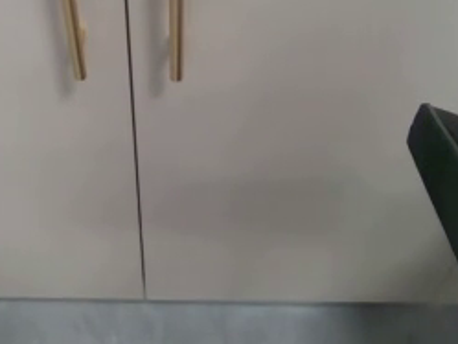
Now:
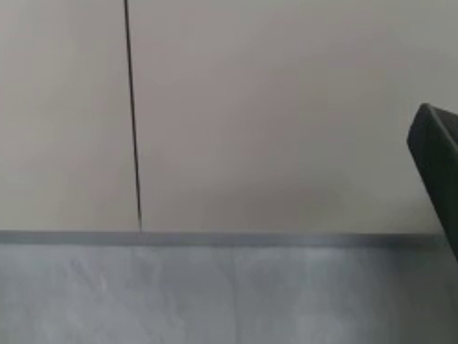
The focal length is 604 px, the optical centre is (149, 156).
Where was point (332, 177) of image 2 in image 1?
[303, 269]
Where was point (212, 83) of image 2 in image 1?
[204, 207]
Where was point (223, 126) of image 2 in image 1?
[214, 234]
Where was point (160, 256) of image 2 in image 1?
[162, 313]
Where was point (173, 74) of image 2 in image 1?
[174, 201]
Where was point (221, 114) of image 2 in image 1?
[212, 227]
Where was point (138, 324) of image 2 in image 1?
out of view
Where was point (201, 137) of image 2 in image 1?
[196, 242]
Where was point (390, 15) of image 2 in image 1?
[344, 165]
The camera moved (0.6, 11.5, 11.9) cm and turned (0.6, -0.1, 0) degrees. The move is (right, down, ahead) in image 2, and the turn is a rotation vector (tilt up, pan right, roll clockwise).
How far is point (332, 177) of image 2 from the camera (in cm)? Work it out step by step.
In image 1: (303, 269)
Lens distortion: small
Corrected for the turn = (303, 269) rotated by (-0.6, 0.1, 0) degrees = (304, 276)
Parallax in y = 276 − 177 = 99 px
Pixels from centre = 276 − 156 = 120 px
Depth = (focal length × move down − pixels from centre × move ahead) ÷ parallax = (604 × 11.5 − 120 × 11.9) ÷ 99 = (6946 − 1428) ÷ 99 = 5518 ÷ 99 = 55.7 cm
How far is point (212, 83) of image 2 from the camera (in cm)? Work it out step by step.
In image 1: (204, 207)
Lens distortion: small
Corrected for the turn = (204, 207) rotated by (-0.6, 0.1, 0) degrees = (205, 213)
Parallax in y = 213 − 83 = 130 px
Pixels from centre = 213 − 156 = 57 px
Depth = (focal length × move down − pixels from centre × move ahead) ÷ parallax = (604 × 11.5 − 57 × 11.9) ÷ 130 = (6946 − 678.3) ÷ 130 = 6267.7 ÷ 130 = 48.2 cm
